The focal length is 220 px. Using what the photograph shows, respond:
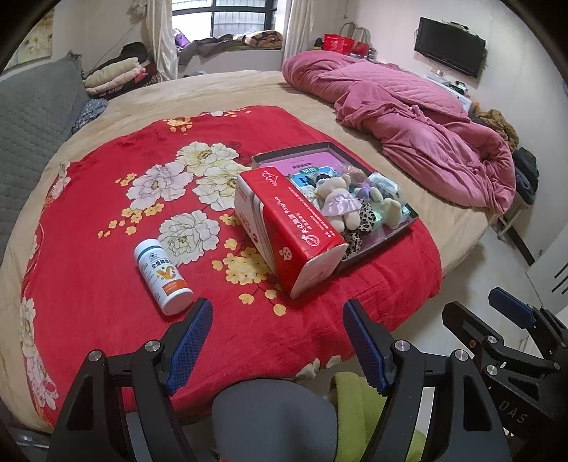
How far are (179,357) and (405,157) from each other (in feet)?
2.170

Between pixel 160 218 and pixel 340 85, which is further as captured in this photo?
pixel 340 85

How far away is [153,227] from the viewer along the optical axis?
34.3 cm

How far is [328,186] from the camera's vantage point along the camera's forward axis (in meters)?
0.337

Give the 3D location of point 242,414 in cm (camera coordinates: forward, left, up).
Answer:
(17.1, 3.9, -17.4)

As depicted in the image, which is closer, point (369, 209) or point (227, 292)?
point (227, 292)

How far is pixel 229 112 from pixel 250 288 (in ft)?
2.110

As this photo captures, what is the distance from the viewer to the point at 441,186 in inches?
18.68

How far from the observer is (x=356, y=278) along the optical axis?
0.316 m

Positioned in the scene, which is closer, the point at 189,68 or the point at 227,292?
the point at 227,292

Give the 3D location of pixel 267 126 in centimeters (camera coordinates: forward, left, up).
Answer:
(61.4, 3.9, 36.3)

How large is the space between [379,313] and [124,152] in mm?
744

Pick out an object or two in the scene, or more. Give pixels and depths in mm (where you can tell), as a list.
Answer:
- white bottle (162, 275): 249 mm
- crumpled pink quilt (408, 117): 525 mm
- dark shallow box (412, 216): 387 mm
- lilac dress (337, 204): 309 mm
- grey padded headboard (32, 117)
- red flowered blanket (107, 284): 262 mm

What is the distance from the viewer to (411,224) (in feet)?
1.226

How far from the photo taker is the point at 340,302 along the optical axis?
28.5 cm

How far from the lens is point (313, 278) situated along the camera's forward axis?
27.8cm

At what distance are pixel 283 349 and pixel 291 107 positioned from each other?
883mm

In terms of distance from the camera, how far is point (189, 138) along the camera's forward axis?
542mm
